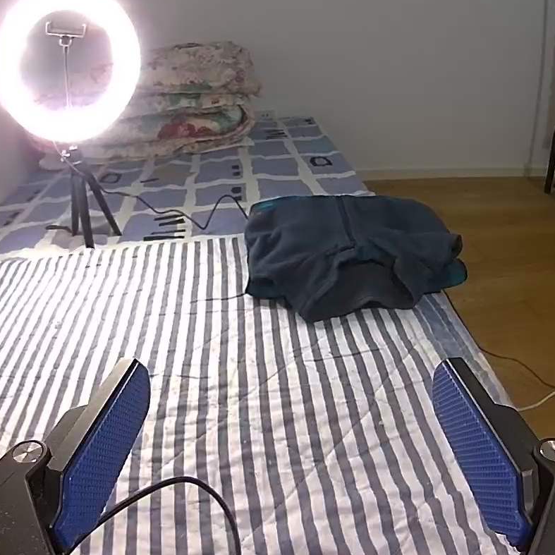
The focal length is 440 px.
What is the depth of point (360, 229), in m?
0.64
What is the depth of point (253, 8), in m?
1.80
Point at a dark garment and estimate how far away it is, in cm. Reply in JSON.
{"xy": [348, 261], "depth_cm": 57.6}
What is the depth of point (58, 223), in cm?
88.4
